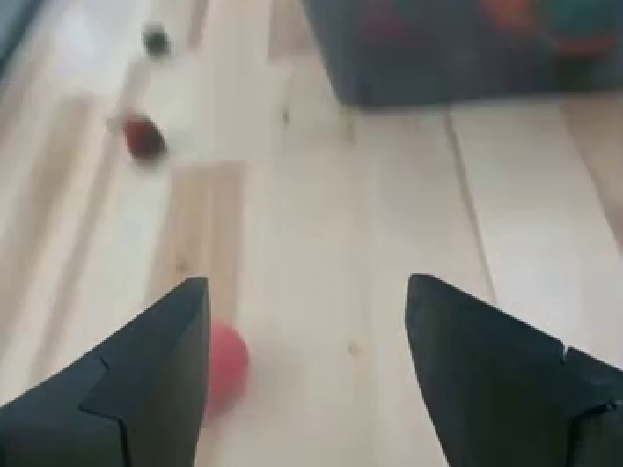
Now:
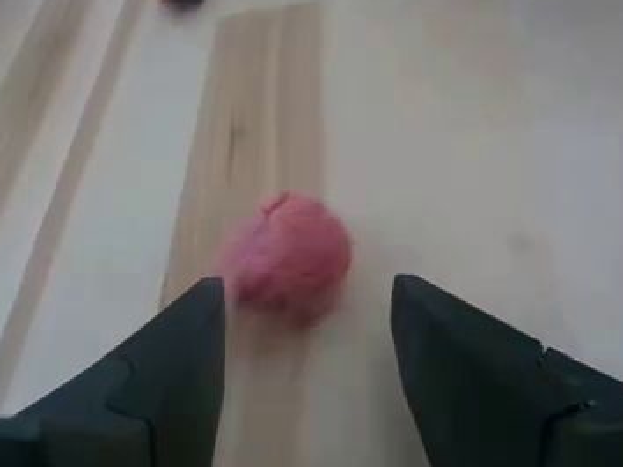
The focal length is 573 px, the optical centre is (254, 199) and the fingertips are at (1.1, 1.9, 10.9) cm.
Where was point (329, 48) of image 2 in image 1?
[249, 200]
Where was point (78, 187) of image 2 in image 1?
[72, 298]
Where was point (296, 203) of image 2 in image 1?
[216, 327]
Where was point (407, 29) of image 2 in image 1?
[303, 188]
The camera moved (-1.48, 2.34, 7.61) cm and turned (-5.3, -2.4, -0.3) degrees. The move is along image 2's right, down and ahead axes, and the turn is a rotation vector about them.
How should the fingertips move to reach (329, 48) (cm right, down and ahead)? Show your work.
In image 1: (249, 200)
Lens distortion: small
Corrected for the turn = (249, 200) rotated by (5.3, 2.4, 0.3) degrees = (273, 147)
Parallax in y = 147 − 48 = 99 px
Pixels from centre = 147 − 199 = -52 px
Depth = (focal length × move down − pixels from centre × move ahead) ÷ parallax = (573 × 2.34 − (-52) × 7.61) ÷ 99 = (1340.82 − (-395.72)) ÷ 99 = 1736.54 ÷ 99 = 17.5 cm
Right of the camera = (x − centre x) × depth ÷ focal length = (329 − 254) × 17.5 ÷ 573 = 2.3 cm
Down from the camera = (y − centre y) × depth ÷ focal length = (48 − 199) × 17.5 ÷ 573 = -4.6 cm
Offset = (right, down, depth) − fingertips = (2.3, -4.6, 17.5) − (1.1, 1.9, 10.9) = (1.2, -6.5, 6.6) cm
Between the fingers? no
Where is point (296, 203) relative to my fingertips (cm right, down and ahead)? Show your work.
In image 1: (216, 327)
Lens distortion: small
Corrected for the turn = (216, 327) rotated by (5.3, 2.4, 0.3) degrees = (240, 272)
Parallax in y = 272 − 203 = 69 px
Pixels from centre = 272 − 199 = 73 px
Depth = (focal length × move down − pixels from centre × move ahead) ÷ parallax = (573 × 2.34 − 73 × 7.61) ÷ 69 = (1340.82 − 555.53) ÷ 69 = 785.29 ÷ 69 = 11.4 cm
Right of the camera = (x − centre x) × depth ÷ focal length = (296 − 254) × 11.4 ÷ 573 = 0.8 cm
Down from the camera = (y − centre y) × depth ÷ focal length = (203 − 199) × 11.4 ÷ 573 = 0.1 cm
Offset = (right, down, depth) − fingertips = (0.8, 0.1, 11.4) − (1.1, 1.9, 10.9) = (-0.3, -1.8, 0.5) cm
Between the fingers? maybe
